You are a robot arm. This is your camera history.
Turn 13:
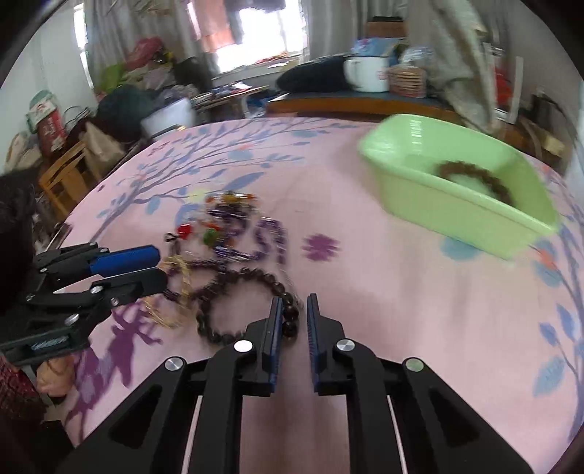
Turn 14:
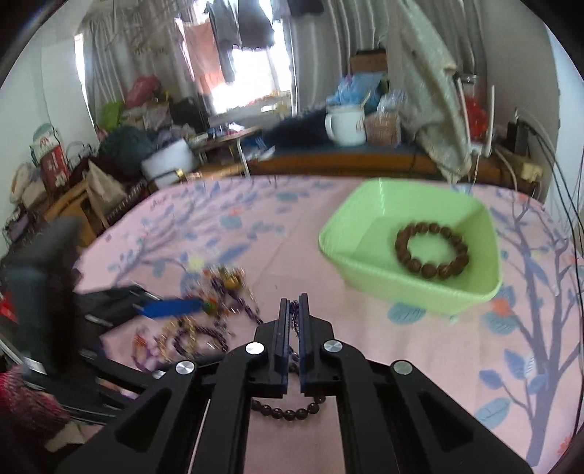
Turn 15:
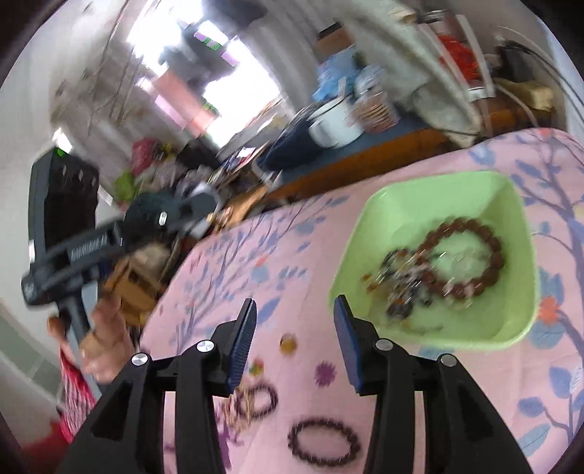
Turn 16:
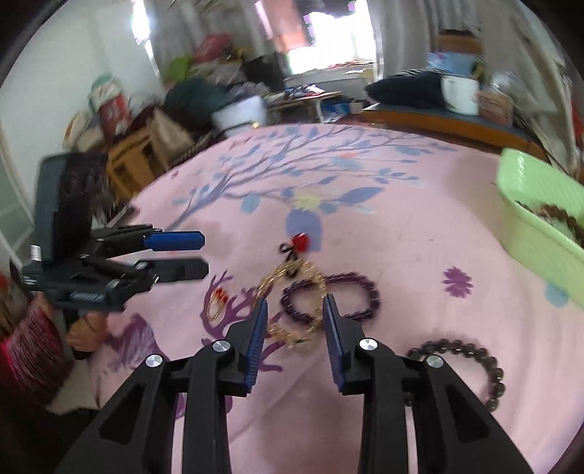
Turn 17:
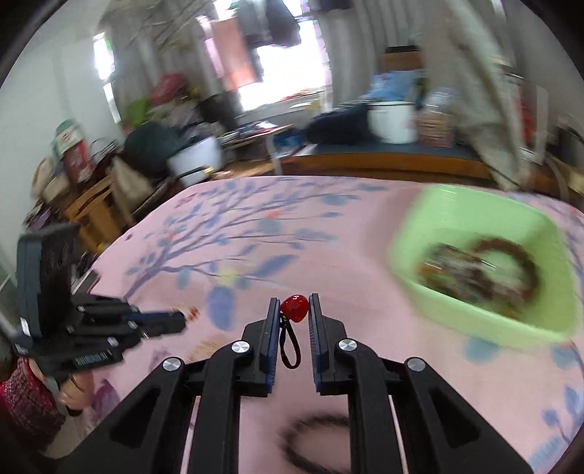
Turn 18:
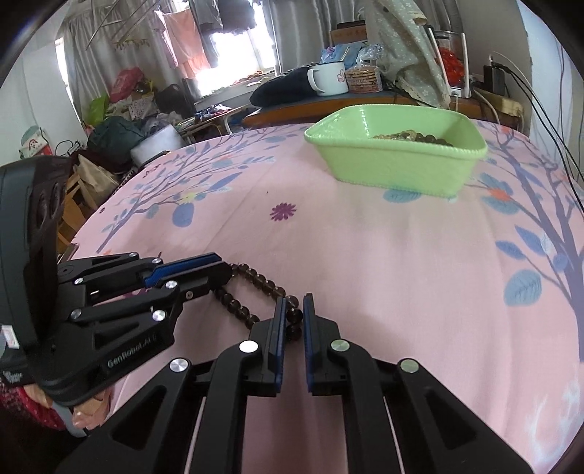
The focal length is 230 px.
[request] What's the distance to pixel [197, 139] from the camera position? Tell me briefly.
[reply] Pixel [197, 139] sits about 1757 mm away.
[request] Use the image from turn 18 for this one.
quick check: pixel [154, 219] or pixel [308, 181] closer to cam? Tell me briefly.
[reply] Closer: pixel [308, 181]
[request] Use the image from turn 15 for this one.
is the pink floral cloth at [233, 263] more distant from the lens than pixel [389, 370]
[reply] Yes
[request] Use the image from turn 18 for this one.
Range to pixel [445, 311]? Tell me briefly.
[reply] Roughly 100 mm from the viewpoint.
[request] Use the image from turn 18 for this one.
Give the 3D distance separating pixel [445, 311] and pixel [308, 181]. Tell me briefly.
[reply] About 185 mm.
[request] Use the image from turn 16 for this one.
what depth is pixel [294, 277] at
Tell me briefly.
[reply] Looks like 176 mm.
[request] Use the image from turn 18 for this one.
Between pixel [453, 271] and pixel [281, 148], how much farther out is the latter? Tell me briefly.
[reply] About 228 mm.
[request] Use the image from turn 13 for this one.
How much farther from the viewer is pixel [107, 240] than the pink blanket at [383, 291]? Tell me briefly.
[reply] Close to 108 mm.
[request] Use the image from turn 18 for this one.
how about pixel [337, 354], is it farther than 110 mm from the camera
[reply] No
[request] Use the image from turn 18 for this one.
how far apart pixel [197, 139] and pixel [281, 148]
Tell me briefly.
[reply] Around 1858 mm.
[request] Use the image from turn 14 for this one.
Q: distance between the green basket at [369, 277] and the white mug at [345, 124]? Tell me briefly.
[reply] About 388 mm apart.
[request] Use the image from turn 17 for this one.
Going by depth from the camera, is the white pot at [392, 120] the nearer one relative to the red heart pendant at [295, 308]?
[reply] No
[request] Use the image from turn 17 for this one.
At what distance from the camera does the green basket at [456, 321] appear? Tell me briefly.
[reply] Estimated at 124 mm.
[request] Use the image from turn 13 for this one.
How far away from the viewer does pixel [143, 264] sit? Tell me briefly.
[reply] Maybe 144 mm.
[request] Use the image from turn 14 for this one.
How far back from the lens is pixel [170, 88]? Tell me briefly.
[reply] About 1710 mm.
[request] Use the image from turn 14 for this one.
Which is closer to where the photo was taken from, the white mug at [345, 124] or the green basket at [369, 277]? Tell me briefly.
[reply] The green basket, I think.
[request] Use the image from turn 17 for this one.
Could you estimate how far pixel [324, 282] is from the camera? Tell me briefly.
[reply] Close to 222 mm.
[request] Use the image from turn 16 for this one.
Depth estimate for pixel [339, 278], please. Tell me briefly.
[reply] Depth: 162 mm.
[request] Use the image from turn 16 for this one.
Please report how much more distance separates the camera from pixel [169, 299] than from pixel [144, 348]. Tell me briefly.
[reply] Around 35 mm, I think.
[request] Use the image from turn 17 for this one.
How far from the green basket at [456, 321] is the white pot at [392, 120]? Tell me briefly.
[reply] Roughly 389 mm.
